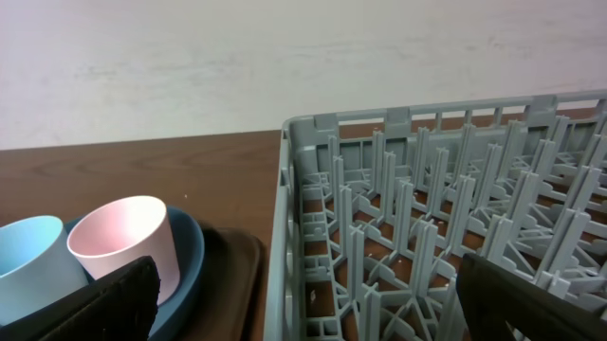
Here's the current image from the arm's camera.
the plate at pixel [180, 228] from gripper fingertips (cm): 25.9
required lateral move for the light-blue cup: left
the light-blue cup z-depth (cm): 22.9
